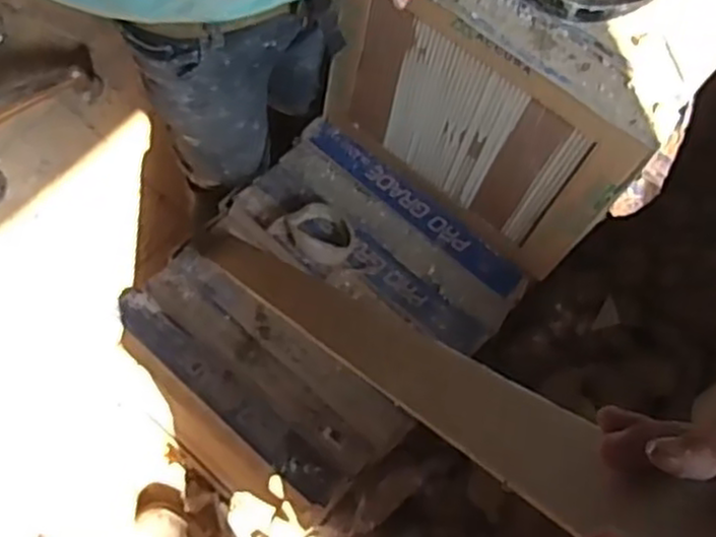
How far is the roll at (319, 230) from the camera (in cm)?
108.3
